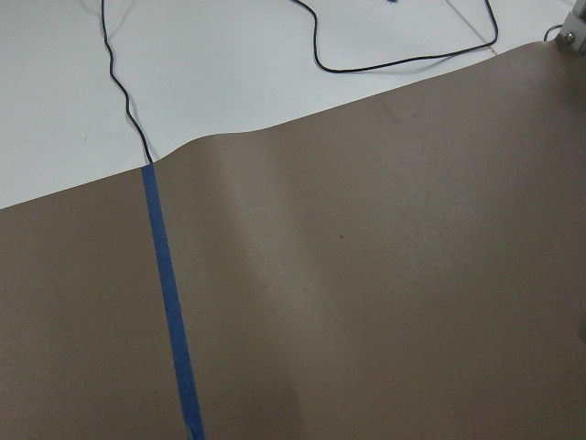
Input: If I drew a straight line from the spot at pixel (139, 241) to the spot at pixel (8, 192), how long would it be?
(A) 81mm (B) 150mm (C) 279mm
Output: (C) 279mm
Input: How much further from the lens than the spot at pixel (224, 203) is the spot at pixel (8, 192)?
(A) 1091mm (B) 581mm (C) 165mm (D) 310mm
Output: (C) 165mm
Input: Tell me how far into the scene the spot at pixel (107, 215) sits, measured from the camera.
(A) 318mm (B) 479mm (C) 140mm (D) 211mm
Output: (A) 318mm
Input: From the camera, how far is the spot at pixel (539, 290)?
(A) 260mm (B) 822mm (C) 462mm (D) 1462mm
Output: (A) 260mm
Input: Range to the spot at pixel (368, 62)?
(A) 286mm (B) 535mm
Output: (B) 535mm
Input: Tell me the distance between the spot at pixel (135, 299) and the spot at pixel (224, 203).
(A) 63mm (B) 44mm (C) 91mm
Output: (C) 91mm
Input: What's the z-distance of the spot at pixel (139, 241) from the camera?
(A) 303mm (B) 151mm (C) 609mm (D) 1222mm
Output: (A) 303mm
Input: Depth to the spot at pixel (135, 299), please.
(A) 609mm (B) 281mm
Output: (B) 281mm
